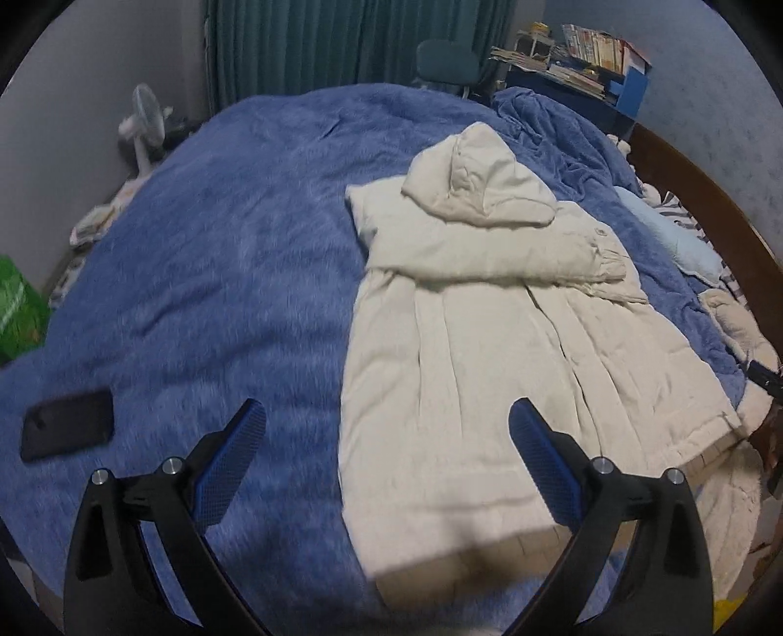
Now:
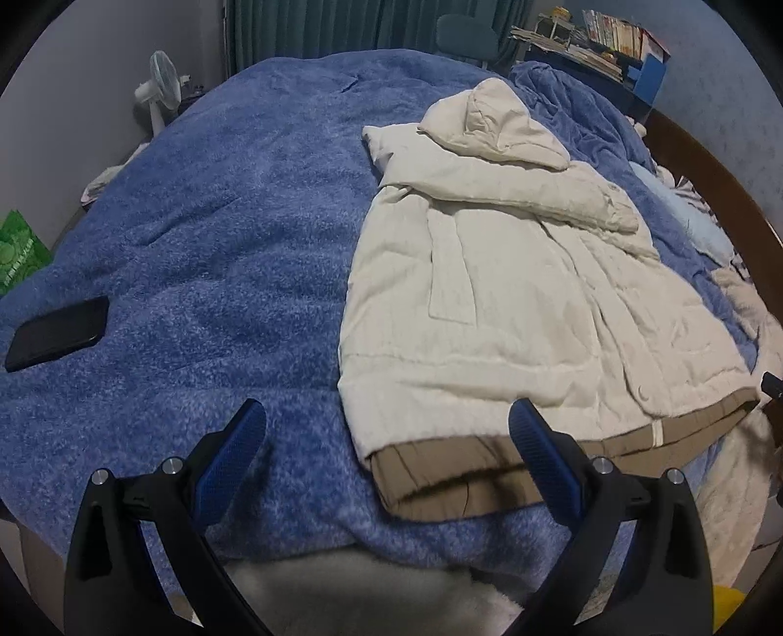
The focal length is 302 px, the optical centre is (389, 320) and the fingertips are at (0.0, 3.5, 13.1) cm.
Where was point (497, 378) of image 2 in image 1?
[479, 490]
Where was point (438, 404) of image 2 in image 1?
[427, 526]
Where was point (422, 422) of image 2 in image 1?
[413, 546]
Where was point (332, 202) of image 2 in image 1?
[319, 291]
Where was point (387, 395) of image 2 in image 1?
[384, 523]
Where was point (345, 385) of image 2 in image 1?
[348, 515]
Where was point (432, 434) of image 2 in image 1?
[421, 556]
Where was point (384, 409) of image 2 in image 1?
[382, 538]
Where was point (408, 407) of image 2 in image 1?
[402, 533]
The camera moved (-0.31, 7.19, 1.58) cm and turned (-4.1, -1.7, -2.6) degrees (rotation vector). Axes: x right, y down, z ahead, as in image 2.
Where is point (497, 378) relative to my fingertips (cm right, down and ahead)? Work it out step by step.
Match in image 1: (479, 490)
Lens distortion: too large to triangulate
Depth by eye ≈ 18.0 cm
Right of the camera ≈ 6.9 cm
Down from the camera ≈ 3.7 cm
Offset = (right, down, depth) − fingertips = (6.9, 3.7, 18.0) − (0.0, 3.5, 13.1) = (6.9, 0.2, 4.9) cm
Would the fingertips close on that exact spot? no
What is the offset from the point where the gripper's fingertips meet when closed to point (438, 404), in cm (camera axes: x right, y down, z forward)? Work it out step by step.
Match in image 1: (427, 526)
Lens distortion: too large to triangulate
Depth by eye ≈ 15.8 cm
Right of the camera ≈ 2.7 cm
Down from the camera ≈ 4.6 cm
Offset = (right, down, depth) − fingertips = (2.7, 4.6, 15.8) − (0.0, 3.5, 13.1) = (2.7, 1.1, 2.7) cm
Would the fingertips close on that exact spot? no
